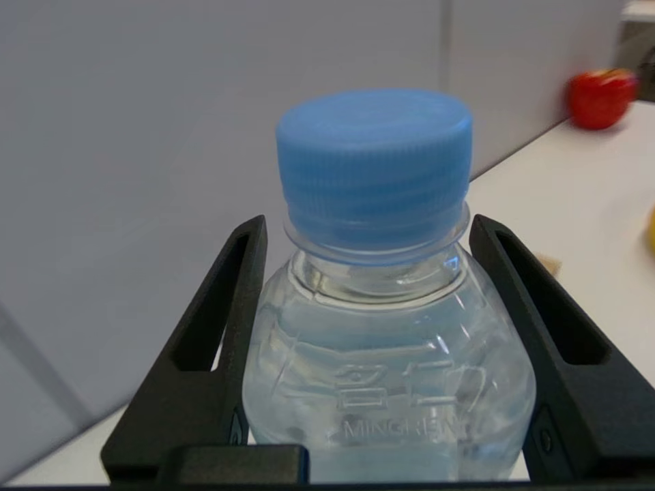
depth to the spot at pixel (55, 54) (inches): 9.0
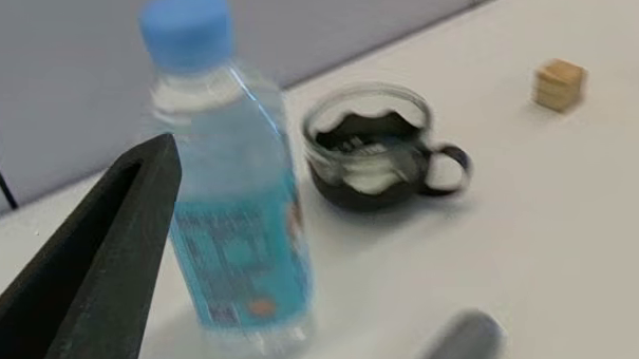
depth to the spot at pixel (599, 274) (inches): 13.8
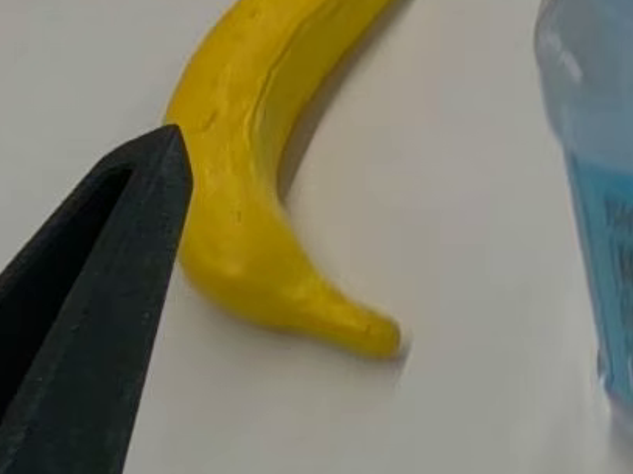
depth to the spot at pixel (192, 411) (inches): 11.7
